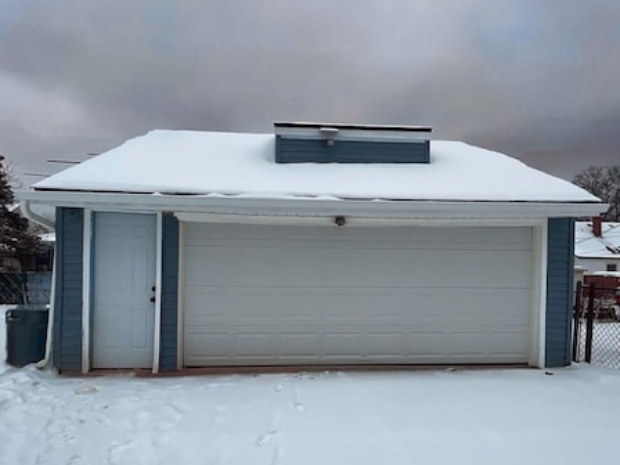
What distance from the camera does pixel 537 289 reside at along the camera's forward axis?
6042 millimetres

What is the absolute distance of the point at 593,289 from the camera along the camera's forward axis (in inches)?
253

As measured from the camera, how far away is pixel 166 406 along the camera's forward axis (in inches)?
166

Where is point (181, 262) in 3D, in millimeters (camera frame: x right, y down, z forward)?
(-1696, 405, 5751)

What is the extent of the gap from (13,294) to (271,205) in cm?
1314

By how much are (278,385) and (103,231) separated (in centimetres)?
300

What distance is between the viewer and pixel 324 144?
7.56 m

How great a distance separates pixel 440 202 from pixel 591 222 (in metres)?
28.2

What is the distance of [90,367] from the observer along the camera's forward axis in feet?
18.1

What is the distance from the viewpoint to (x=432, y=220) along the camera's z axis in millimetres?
5790

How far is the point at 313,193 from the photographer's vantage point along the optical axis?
228 inches

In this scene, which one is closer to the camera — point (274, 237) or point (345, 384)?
point (345, 384)

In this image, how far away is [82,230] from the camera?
5.54m

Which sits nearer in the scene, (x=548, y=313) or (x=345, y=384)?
(x=345, y=384)

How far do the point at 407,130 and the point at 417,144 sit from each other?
0.30 m

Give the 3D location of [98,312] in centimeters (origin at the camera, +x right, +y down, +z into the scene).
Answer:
(-273, 104, 559)

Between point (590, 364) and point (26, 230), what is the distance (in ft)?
57.8

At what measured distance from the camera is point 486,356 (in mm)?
6078

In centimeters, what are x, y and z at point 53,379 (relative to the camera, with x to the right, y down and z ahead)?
(-309, 178, 513)

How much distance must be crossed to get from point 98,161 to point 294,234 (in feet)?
9.94
